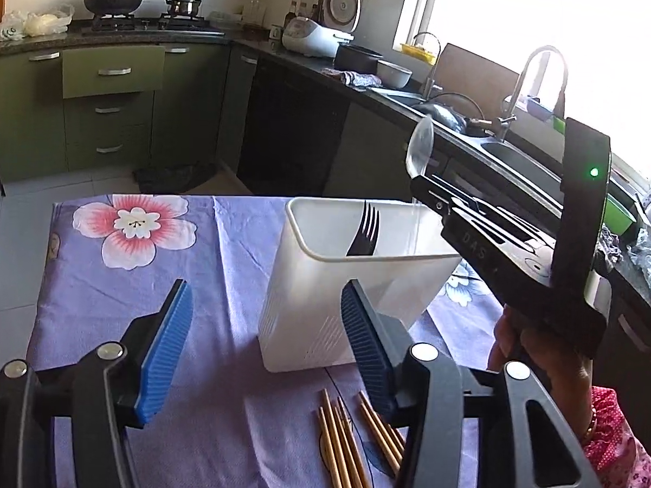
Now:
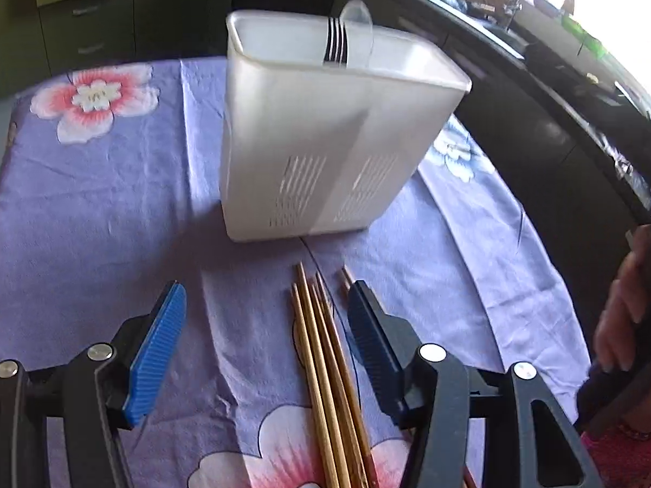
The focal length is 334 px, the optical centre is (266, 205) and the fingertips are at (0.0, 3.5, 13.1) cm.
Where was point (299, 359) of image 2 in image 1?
[325, 465]
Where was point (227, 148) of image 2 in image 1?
[275, 305]
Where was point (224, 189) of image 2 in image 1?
[267, 334]
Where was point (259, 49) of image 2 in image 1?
[310, 234]
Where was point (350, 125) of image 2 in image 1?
[377, 292]
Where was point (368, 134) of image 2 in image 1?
[390, 295]
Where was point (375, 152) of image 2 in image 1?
[394, 307]
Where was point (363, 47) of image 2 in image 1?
[388, 224]
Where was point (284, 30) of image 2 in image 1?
[326, 211]
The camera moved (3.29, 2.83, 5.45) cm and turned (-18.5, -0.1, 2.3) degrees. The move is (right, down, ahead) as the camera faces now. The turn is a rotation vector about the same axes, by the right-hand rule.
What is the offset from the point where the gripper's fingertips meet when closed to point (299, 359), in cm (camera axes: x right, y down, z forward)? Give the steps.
Match in image 1: (325, 465)
Lens distortion: too large to triangulate
Depth by eye ≈ 21.0 cm
Right of the camera ≈ 2.3 cm
Down from the camera ≈ 10.5 cm
Offset = (right, down, depth) - fingertips = (2.3, 10.5, 21.0) - (0.0, 3.5, 13.1) = (2.3, 7.0, 7.9) cm
Between the fingers? no
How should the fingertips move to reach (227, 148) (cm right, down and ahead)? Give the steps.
Match in image 1: (275, 305)
Lens distortion: small
Corrected for the turn = (275, 305) rotated by (18.5, 0.1, -2.3) degrees = (277, 194)
Parallax in x = 277 - 227 = 50 px
Pixels from centre = 277 - 266 = 11 px
Depth = (focal length * move right - pixels from centre * move ahead) / parallax = (334 * 3.29 - 11 * 5.45) / 50 = (1098.86 - 59.95) / 50 = 1038.91 / 50 = 20.8 cm
Right of the camera = (x - centre x) * depth / focal length = (227 - 266) * 20.8 / 334 = -2.4 cm
Down from the camera = (y - centre y) * depth / focal length = (148 - 205) * 20.8 / 334 = -3.5 cm
Offset = (right, down, depth) - fingertips = (-2.4, -3.5, 20.8) - (0.0, 3.5, 13.1) = (-2.4, -7.0, 7.7) cm
Between the fingers? no
